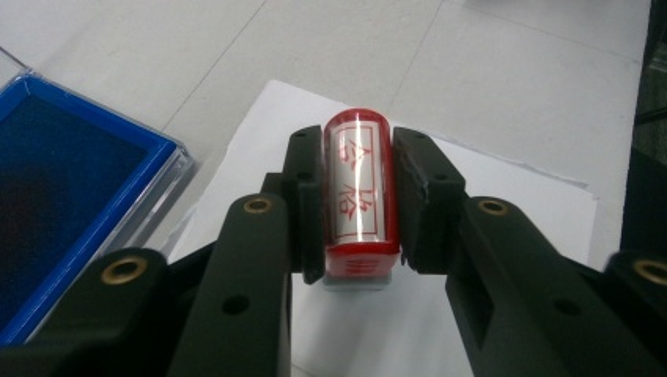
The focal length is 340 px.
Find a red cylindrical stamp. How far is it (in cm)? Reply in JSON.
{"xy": [362, 222], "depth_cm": 9.8}
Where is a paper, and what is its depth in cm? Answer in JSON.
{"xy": [381, 333], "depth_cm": 12.4}
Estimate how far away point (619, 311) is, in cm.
6.1
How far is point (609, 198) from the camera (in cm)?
14.6
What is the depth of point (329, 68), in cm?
17.5
